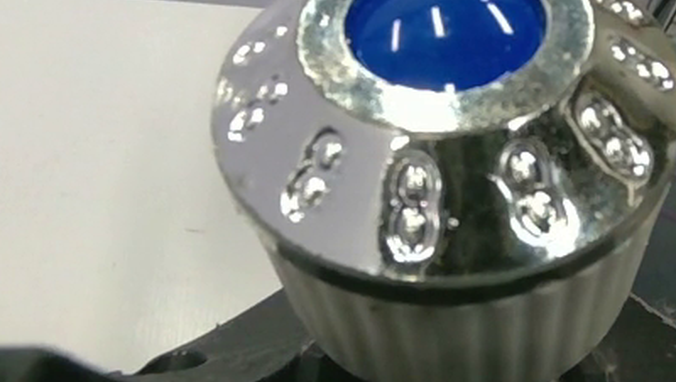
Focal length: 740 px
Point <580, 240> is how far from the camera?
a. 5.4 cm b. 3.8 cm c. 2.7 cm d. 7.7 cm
a
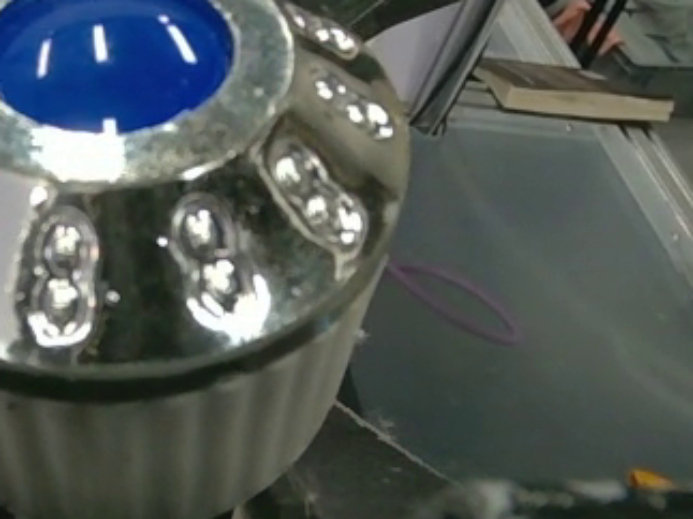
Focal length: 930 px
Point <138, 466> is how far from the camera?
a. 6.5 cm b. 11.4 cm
a
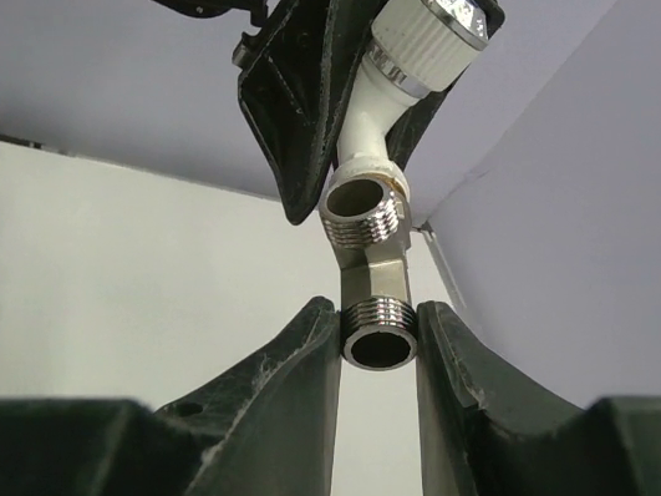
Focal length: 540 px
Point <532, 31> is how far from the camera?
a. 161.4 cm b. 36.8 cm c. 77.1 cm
c
